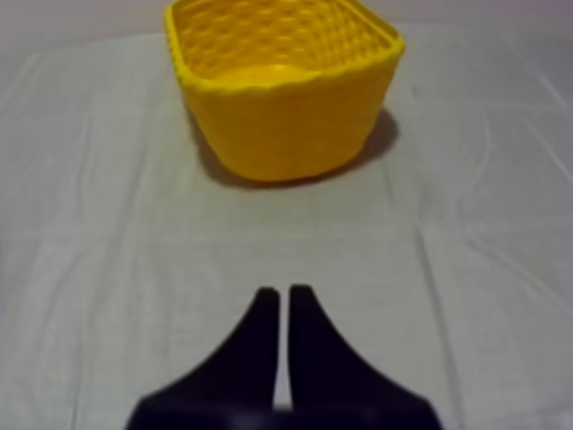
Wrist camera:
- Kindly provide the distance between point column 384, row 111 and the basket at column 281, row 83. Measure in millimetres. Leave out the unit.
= 181
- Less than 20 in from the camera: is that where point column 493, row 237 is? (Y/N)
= Y.
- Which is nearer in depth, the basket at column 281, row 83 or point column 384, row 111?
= basket at column 281, row 83
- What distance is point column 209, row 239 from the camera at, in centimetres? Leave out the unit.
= 34
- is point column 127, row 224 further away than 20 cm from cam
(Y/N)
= Y.
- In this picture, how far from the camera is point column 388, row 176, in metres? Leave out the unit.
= 0.37
